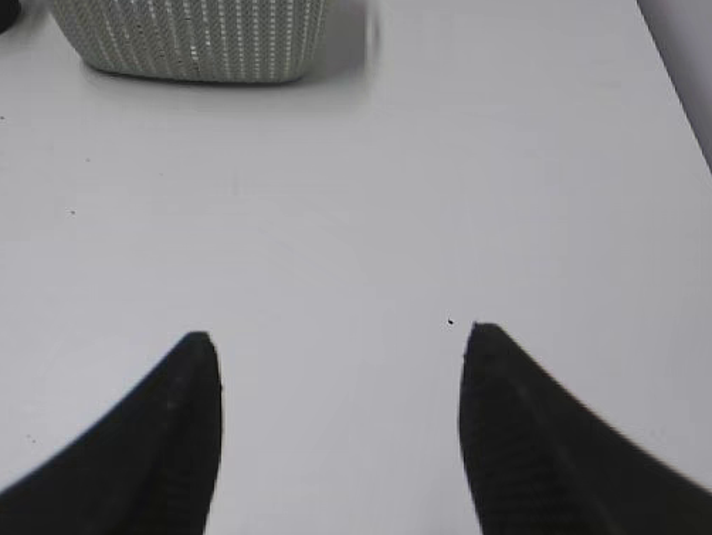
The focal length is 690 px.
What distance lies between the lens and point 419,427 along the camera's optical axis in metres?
0.355

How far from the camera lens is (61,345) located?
37.1cm

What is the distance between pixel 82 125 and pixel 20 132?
0.129 ft

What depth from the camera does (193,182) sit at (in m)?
0.443

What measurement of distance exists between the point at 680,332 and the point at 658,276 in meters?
0.039

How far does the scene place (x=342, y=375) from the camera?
36.9cm

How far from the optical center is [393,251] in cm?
41.9

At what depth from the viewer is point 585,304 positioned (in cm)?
40.3

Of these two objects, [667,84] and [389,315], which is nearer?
[389,315]

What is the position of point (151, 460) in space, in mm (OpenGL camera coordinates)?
(-24, -22, -81)

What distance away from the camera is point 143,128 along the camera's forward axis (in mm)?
469

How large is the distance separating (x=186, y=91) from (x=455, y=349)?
10.61 inches

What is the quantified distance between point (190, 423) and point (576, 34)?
541mm

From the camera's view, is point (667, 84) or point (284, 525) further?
point (667, 84)

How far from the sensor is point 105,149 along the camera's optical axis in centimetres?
45.6

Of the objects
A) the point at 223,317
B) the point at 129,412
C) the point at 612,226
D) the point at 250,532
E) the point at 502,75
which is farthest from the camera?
the point at 502,75

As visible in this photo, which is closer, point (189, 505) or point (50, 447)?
point (189, 505)

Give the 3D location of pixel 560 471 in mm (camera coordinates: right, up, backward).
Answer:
(22, -22, -78)

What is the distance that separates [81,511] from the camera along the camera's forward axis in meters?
0.070

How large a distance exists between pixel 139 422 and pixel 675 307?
15.02 inches

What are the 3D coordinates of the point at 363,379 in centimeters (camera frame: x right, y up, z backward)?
(0.4, -5.9, -36.9)

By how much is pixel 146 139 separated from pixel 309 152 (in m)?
0.109

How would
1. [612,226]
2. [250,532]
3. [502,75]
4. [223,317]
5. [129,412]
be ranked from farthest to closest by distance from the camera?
[502,75] > [612,226] > [223,317] > [250,532] > [129,412]
